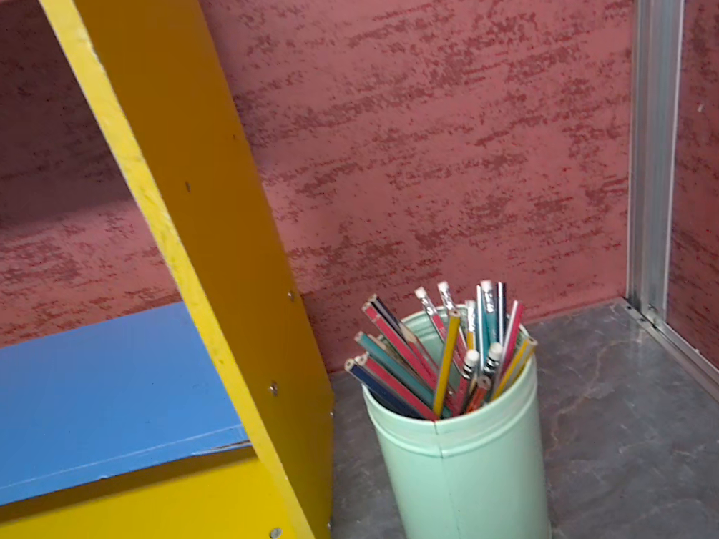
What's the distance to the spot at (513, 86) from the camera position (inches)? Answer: 19.2
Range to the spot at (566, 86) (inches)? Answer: 19.3
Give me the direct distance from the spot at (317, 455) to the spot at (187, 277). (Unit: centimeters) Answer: 20.4
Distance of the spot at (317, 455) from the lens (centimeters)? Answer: 39.5
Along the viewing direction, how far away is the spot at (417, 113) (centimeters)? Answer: 49.4
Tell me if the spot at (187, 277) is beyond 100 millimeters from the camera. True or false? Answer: True.
